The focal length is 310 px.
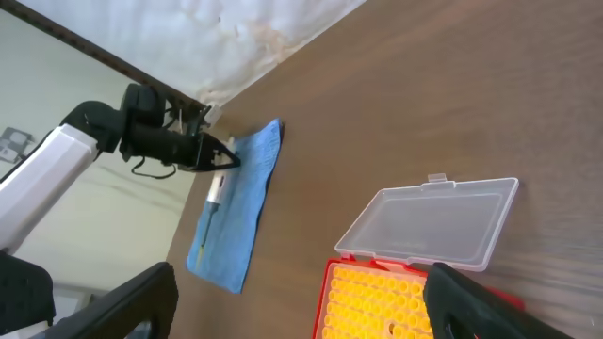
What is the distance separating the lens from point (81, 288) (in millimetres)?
1375

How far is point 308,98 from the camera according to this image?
1.711 ft

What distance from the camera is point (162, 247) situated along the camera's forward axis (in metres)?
1.658

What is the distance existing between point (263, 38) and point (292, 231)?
0.425 meters

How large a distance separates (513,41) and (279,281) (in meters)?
0.357

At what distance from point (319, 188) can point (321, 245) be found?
0.078 meters

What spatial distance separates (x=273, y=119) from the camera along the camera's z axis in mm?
610

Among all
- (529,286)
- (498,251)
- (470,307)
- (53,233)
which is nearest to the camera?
(470,307)

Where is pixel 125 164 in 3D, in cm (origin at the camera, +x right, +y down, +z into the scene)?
(-90.6, -3.7, 160.1)

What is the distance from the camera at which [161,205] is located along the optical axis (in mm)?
1690

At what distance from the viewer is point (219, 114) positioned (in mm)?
632

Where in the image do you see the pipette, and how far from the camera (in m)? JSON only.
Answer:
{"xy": [216, 188], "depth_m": 0.620}

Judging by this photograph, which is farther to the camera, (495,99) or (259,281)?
(259,281)

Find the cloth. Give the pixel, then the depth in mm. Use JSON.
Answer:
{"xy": [239, 221], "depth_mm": 559}

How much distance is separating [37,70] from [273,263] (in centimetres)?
163.4

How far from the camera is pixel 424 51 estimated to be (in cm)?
33.8

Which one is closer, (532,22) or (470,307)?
(470,307)

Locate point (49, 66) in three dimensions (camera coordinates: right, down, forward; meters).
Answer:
(-1.171, -0.493, 1.432)

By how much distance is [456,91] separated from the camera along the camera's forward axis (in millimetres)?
285
